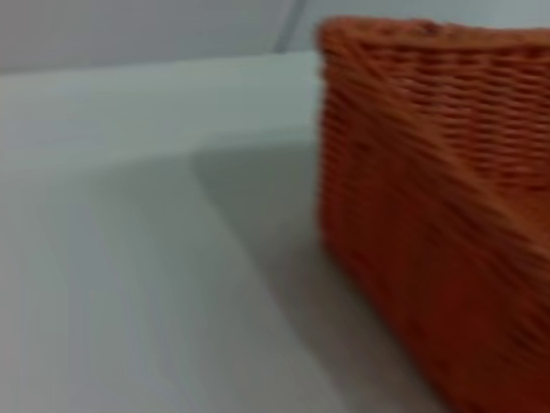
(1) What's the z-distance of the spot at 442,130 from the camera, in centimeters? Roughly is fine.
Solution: 43 cm or so.
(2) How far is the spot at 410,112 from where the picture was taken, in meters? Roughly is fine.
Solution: Looks like 0.30 m.
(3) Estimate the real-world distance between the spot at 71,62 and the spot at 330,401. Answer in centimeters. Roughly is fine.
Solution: I get 23 cm.
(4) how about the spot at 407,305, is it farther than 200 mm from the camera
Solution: yes
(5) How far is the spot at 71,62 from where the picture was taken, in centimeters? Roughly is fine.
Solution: Approximately 43 cm.
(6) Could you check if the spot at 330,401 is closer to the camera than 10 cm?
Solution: no
